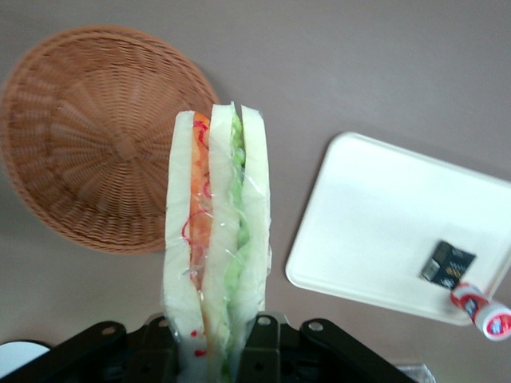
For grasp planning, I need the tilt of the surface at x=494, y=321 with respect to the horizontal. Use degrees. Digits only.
6
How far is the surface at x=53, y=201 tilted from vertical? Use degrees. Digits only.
33
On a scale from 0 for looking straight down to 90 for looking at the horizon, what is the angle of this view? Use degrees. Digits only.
16
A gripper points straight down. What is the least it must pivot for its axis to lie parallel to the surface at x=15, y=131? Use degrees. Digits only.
32
